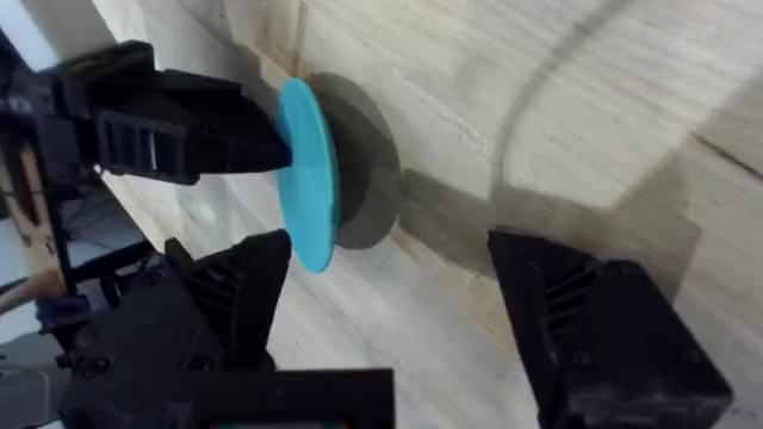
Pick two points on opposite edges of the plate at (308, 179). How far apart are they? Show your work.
Real size ≈ 10.9 cm
Edge pixels: (308, 85), (308, 269)
Size in pixels = 269 − 85 = 184 px
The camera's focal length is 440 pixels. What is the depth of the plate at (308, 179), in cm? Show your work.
Depth = focal length × real size / size in pixels = 440 × 10.9 / 184 = 26.1 cm
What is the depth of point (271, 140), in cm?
27.9
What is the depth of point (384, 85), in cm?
22.7
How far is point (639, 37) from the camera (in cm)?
14.7
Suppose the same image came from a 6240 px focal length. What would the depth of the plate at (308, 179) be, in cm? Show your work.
Depth = focal length × real size / size in pixels = 6240 × 10.9 / 184 = 369.7 cm
